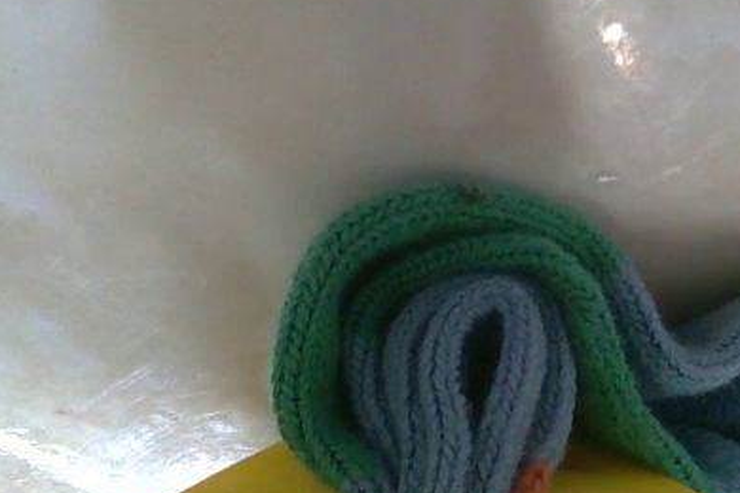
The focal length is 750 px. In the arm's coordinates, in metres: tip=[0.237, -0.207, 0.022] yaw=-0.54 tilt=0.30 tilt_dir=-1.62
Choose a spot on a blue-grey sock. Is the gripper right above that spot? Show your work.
Blue-grey sock: at (454, 336)
Going straight down, the gripper lands at: (431, 383)
Gap right in the picture ≈ 0.001 m
Gap up in the picture ≈ 0.028 m
Picture right, in the arm's axes = (cos(yaw), sin(yaw)) = (cos(-0.54), sin(-0.54)) = (0.858, -0.514)
Picture up, in the arm's axes = (-sin(yaw), cos(yaw)) = (0.514, 0.858)
Move = gap right * picture right + gap up * picture up = 0.001 * (0.858, -0.514) + 0.028 * (0.514, 0.858) = (0.015, 0.024) m
Target = tip + move = (0.237, -0.207) + (0.015, 0.024) = (0.252, -0.183) m
Distance to move = sqrt(0.015^2 + 0.024^2) = 0.028 m
Lined up (within 0.02 m)? 0.028 >= 0.02, so no
